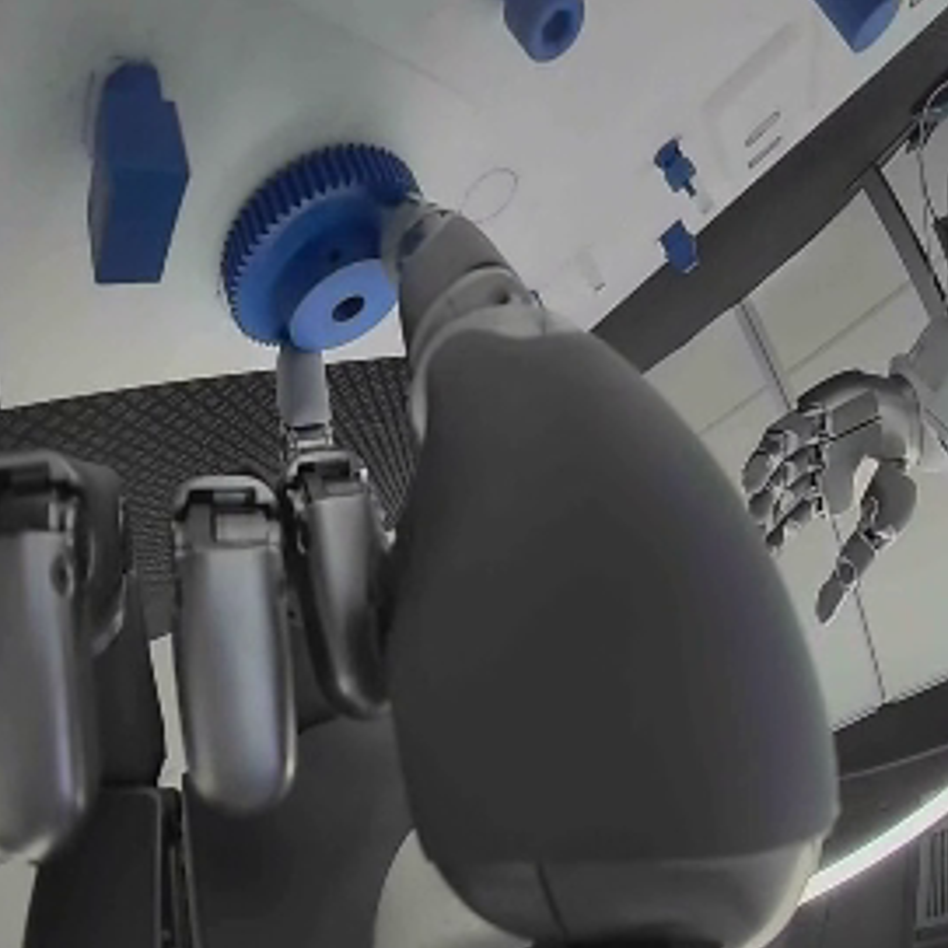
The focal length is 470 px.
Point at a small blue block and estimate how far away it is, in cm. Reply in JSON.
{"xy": [138, 190], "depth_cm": 6.0}
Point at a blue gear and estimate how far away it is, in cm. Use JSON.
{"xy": [299, 264], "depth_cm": 11.5}
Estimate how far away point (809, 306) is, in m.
1.12
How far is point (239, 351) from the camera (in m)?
0.16
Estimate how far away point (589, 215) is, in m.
0.21
